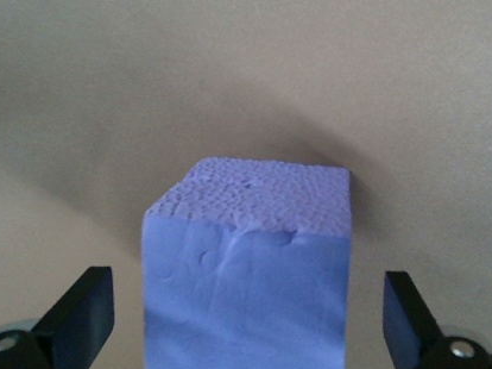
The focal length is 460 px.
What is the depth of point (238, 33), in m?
0.174
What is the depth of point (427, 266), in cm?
18.0
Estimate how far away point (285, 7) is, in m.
0.170
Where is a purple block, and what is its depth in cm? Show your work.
Location: (246, 244)
Edges: (144, 279), (347, 279)
Size in the image = 347 − 144 = 203 px
Real size ≈ 5.8 cm
Depth = focal length × real size ÷ size in the image = 460 × 5.8 ÷ 203 = 13.1 cm
